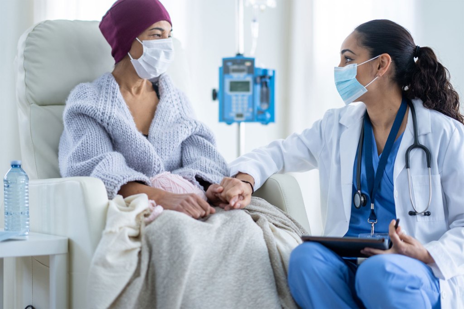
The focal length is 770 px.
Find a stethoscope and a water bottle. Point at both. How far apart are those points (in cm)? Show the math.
Stethoscope: at (416, 144), depth: about 237.0 cm
Water bottle: at (16, 199), depth: about 239.7 cm
Difference in the image plane: about 124.7 cm
Depth difference = 239.7 - 237.0 = 2.7 cm
Straight-line distance = sqrt(difference in the image plane^2 + depth difference^2) = sqrt(124.7^2 + 2.7^2) = 124.7 cm
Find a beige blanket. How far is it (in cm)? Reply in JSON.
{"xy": [193, 259], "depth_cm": 207.6}
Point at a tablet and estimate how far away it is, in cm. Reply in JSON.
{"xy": [349, 245], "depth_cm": 211.3}
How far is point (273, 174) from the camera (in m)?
2.678
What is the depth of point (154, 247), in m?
2.090
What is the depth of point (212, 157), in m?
2.706
